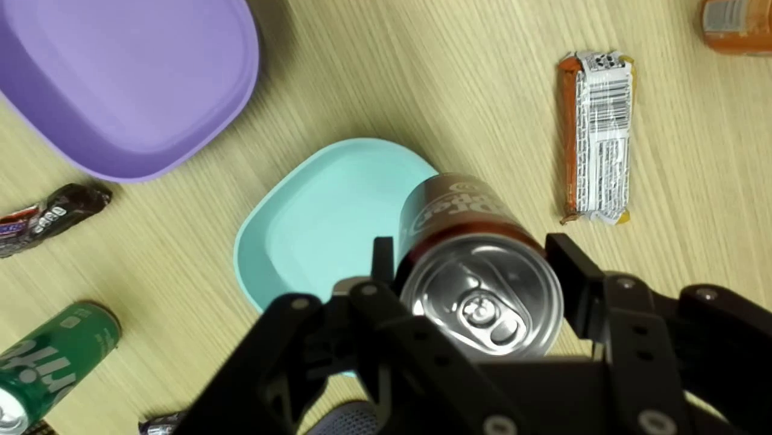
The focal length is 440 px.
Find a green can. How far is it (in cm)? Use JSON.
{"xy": [61, 356], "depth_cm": 34.6}
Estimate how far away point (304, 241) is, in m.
0.363
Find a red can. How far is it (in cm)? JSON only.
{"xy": [479, 266], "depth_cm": 14.4}
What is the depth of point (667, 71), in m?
0.302
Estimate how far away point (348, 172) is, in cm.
33.9
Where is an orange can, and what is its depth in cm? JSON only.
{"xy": [741, 27], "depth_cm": 25.1}
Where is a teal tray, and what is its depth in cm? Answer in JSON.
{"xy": [325, 224], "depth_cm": 35.6}
